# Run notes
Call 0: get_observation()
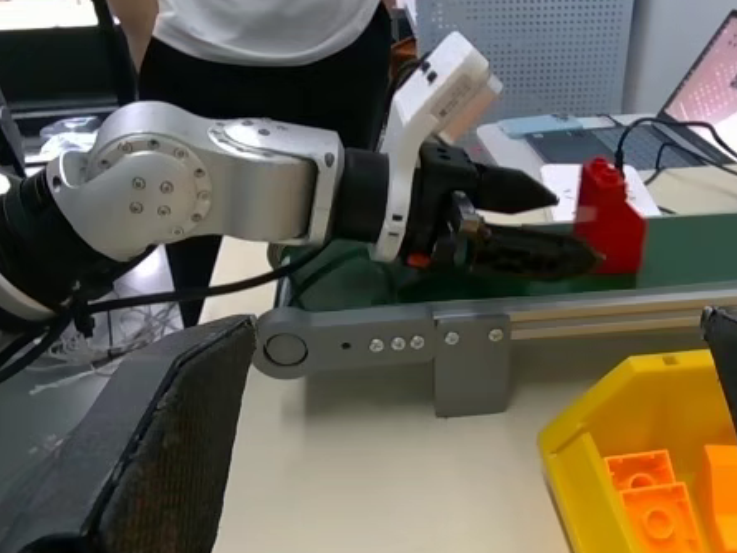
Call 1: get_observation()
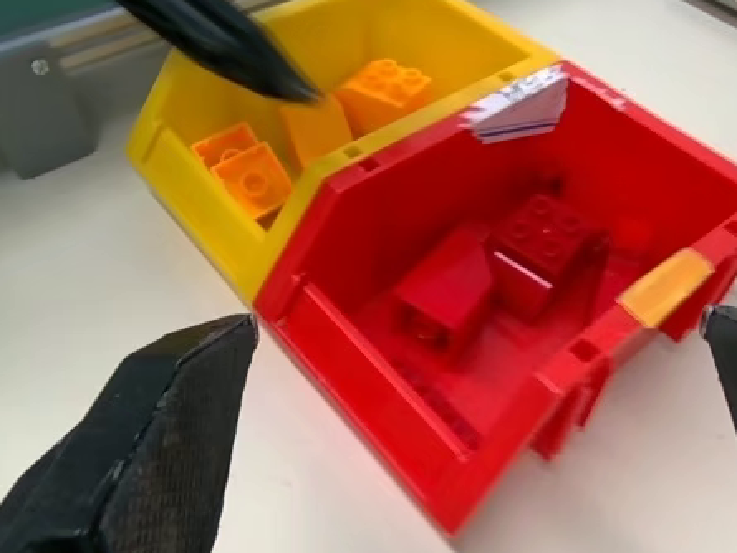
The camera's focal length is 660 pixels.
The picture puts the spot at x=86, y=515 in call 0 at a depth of 0.059 m.
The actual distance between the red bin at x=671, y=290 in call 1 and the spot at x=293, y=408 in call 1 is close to 0.152 m.
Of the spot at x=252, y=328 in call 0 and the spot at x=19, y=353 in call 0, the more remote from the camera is the spot at x=19, y=353 in call 0.
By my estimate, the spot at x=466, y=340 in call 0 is 0.342 m from the camera.
